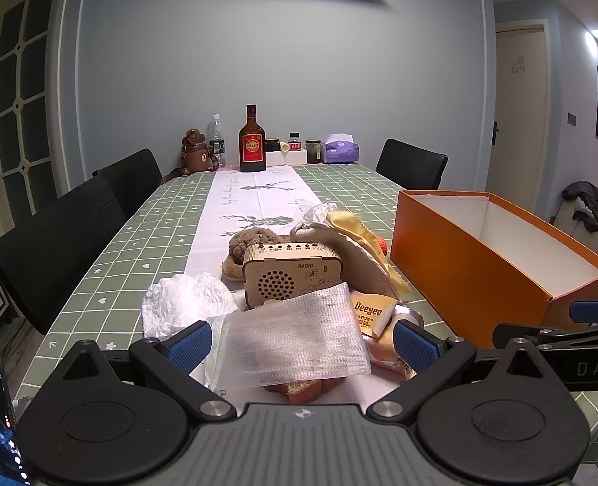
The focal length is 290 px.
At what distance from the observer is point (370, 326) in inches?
10.69

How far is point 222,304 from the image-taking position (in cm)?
32.9

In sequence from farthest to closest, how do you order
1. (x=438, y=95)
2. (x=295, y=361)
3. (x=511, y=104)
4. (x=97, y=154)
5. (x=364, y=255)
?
(x=511, y=104) → (x=438, y=95) → (x=97, y=154) → (x=364, y=255) → (x=295, y=361)

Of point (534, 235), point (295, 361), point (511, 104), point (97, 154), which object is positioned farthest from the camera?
point (511, 104)

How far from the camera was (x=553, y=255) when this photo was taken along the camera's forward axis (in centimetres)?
32.3

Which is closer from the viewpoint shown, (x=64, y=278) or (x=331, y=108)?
(x=64, y=278)

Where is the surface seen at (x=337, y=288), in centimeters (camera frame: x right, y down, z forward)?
(3.7, 4.4, 27.7)

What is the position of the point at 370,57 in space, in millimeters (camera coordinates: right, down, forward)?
(318, -841, 1099)

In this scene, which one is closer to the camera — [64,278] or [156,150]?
[64,278]

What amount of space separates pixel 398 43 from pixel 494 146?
1.967 meters

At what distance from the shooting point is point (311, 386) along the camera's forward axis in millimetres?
220

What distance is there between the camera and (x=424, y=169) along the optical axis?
2.781ft

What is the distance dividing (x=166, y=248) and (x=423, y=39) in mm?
1449

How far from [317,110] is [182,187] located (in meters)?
0.662

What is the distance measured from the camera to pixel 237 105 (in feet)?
3.601

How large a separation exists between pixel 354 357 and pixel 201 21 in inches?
51.17

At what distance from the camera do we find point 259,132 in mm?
1008

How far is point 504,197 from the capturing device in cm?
228.5

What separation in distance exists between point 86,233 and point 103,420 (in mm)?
570

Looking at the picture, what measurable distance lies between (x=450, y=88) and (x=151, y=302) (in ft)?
5.168

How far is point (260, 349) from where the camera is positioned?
9.53 inches

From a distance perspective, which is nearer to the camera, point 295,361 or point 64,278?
point 295,361

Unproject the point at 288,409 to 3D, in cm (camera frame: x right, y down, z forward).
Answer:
(-0.3, 3.8, 5.9)
